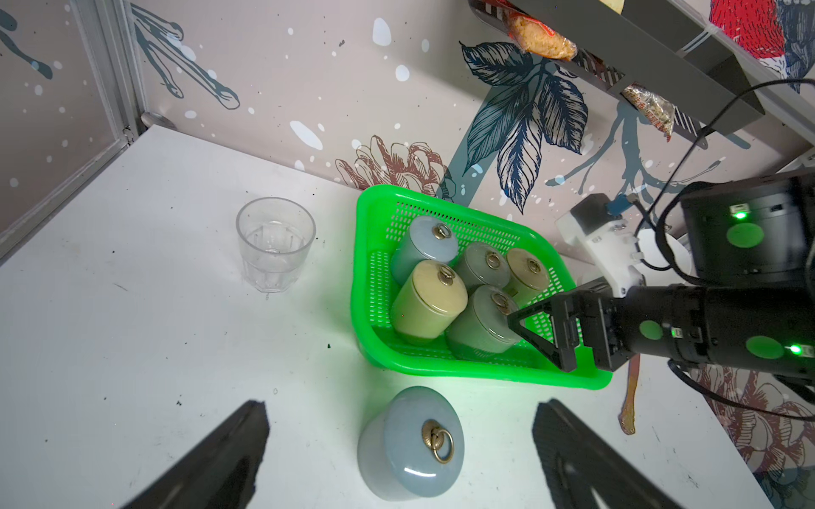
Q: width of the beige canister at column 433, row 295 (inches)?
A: 2.8
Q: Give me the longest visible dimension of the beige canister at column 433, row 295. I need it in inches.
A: 4.2
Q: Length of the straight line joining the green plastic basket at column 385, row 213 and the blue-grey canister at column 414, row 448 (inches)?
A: 11.4
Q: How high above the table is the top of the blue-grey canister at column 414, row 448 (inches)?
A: 3.9
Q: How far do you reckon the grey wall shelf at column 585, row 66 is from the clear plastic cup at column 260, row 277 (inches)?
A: 16.9
